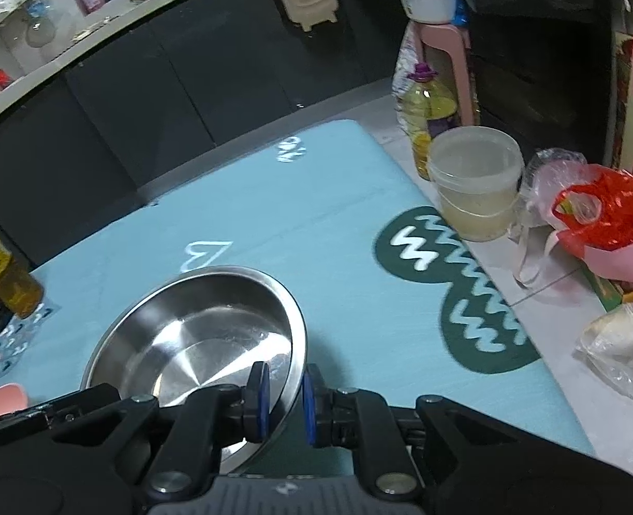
### Taking depth into account, what's the distance between point (x=430, y=167) and point (x=151, y=421)?
1. 86.3 cm
2. 58.5 cm
3. 39.7 cm
1. 86.3 cm

### Estimate how far from the lens point (x=151, y=421) is.
1. 12.0 cm
2. 7.7 cm
2. 7.7 cm

### Depth-wise, which is further back, point (x=290, y=457) or point (x=102, y=233)?
1. point (x=290, y=457)
2. point (x=102, y=233)
2. point (x=102, y=233)

### Is point (x=106, y=342) nearer than 41 cm to the camera or not?
1. No
2. Yes
2. Yes

